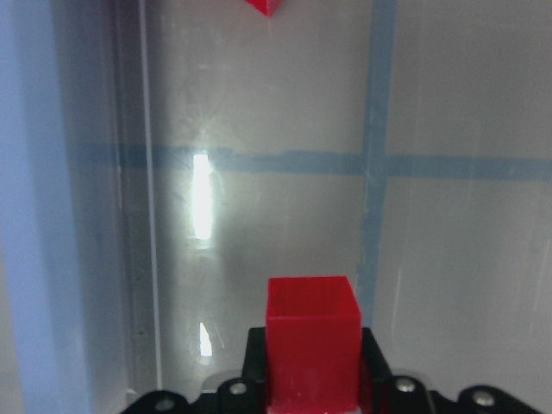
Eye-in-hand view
Is the separation between the point at (59, 344) and the camera under 77 millimetres? Answer yes or no. No.
Taking 300 millimetres as the threshold, is the point at (67, 401) beyond it from the camera? Answer yes or no. No.
How far is the point at (67, 401) from the point at (348, 383)? (Unit: millimeters) ~114 millimetres.
Distance of the point at (191, 173) relative to the point at (426, 137)? (Unit: millimeters) ~103 millimetres.
Please report the distance between the lens and the point at (490, 92). (Unit: millimeters) ~170 millimetres.
